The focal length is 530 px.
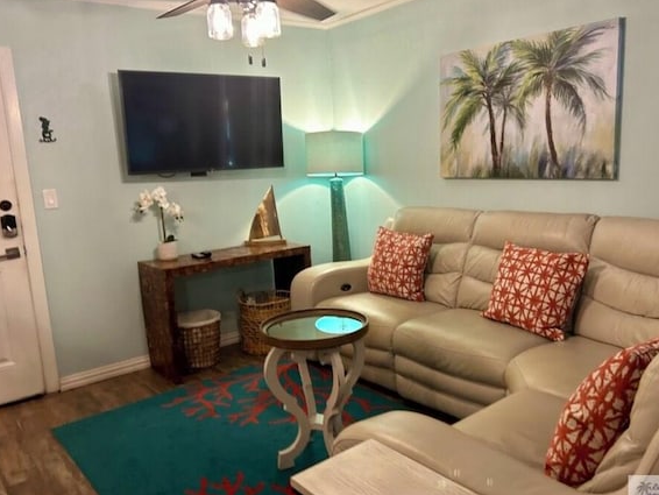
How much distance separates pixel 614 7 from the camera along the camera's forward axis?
8.46 feet

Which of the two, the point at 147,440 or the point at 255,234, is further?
the point at 255,234

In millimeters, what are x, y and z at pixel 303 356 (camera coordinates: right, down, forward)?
(-118, 494, 2392)

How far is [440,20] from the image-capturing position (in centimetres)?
342

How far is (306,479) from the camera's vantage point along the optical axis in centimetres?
129

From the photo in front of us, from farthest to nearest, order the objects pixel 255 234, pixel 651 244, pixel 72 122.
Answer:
pixel 255 234, pixel 72 122, pixel 651 244

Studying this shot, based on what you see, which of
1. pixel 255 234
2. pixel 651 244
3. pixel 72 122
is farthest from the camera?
pixel 255 234

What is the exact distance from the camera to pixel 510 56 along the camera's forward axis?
3038mm

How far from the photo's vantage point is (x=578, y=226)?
2651mm

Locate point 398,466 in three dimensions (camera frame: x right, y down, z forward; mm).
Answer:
(176, 553, 1338)

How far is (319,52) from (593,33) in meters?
2.21

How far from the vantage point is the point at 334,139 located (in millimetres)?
3895

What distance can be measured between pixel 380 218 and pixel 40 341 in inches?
97.3

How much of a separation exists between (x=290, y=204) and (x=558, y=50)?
7.34 feet

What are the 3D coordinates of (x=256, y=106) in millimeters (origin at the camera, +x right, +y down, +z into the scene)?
(-532, -1032, 3838)

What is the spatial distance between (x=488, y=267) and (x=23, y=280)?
2.75m

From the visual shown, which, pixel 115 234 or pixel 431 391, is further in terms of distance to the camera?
pixel 115 234

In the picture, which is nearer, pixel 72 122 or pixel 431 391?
pixel 431 391

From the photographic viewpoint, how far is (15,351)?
321cm

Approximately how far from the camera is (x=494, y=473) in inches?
51.8

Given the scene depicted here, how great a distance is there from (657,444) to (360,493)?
636 millimetres

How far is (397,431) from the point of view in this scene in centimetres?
152

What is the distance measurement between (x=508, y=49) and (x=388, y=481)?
2.63 m
